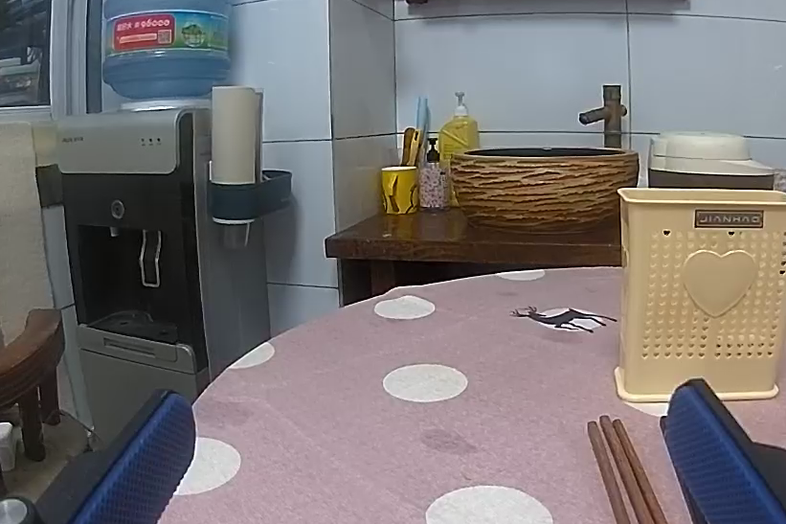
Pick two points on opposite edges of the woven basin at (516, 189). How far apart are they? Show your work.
Actual size ≈ 14.6 cm
Edges: (543, 230), (544, 149)
Apparent size = √((544 − 543)² + (230 − 149)²) = 81 px
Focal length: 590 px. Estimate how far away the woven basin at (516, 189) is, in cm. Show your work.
Distance from the camera = focal length × actual size ÷ apparent size = 590 × 14.6 ÷ 81 = 106.3 cm
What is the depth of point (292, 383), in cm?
46.9
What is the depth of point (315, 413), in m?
0.417
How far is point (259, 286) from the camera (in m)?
1.184
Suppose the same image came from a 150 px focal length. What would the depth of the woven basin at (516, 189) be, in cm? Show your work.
Distance from the camera = focal length × actual size ÷ apparent size = 150 × 14.6 ÷ 81 = 27.0 cm
